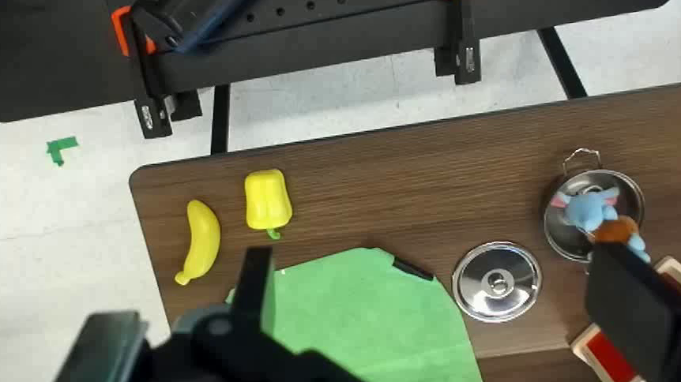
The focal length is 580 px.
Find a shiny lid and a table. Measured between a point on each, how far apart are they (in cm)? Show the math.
Shiny lid: at (496, 282), depth: about 62.7 cm
Table: at (399, 177), depth: about 60.0 cm
Gap in the image plane: about 15.6 cm
Depth gap = 62.7 - 60.0 = 2.7 cm
Total distance = sqrt(gap in the image plane^2 + depth gap^2) = sqrt(15.6^2 + 2.7^2) = 15.8 cm
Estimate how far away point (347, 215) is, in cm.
61.5
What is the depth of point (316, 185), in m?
0.61
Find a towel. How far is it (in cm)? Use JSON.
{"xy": [367, 312], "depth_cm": 64.1}
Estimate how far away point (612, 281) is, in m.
0.15
